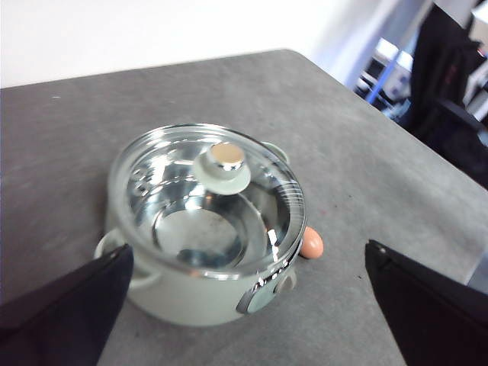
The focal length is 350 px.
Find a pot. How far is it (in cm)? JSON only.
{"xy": [200, 235], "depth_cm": 50.4}
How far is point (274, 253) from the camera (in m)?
0.392
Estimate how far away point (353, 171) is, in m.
0.754
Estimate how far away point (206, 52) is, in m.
0.925
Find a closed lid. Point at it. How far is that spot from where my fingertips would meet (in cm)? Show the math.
Where the fingertips would meet: pixel (249, 253), depth ≈ 13.3 cm
Closed lid: pixel (206, 201), depth ≈ 53.0 cm
Ahead = object depth − fingertip depth = 53.0 − 13.3 = 39.7 cm
Right of the fingertips ≈ -6.6 cm
Down from the fingertips ≈ 0.1 cm
Distance = √(ahead² + right² + down²) = √(39.7² + (-6.6)² + 0.1²) = 40.2 cm
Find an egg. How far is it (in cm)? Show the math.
Position in the image: (310, 244)
Edge pixels: (310, 258), (316, 230)
Apparent span = √((316 − 310)² + (258 − 230)²) = 29 px
Real span ≈ 4.6 cm
Depth = focal length × real span ÷ apparent span = 350 × 4.6 ÷ 29 = 55.5 cm
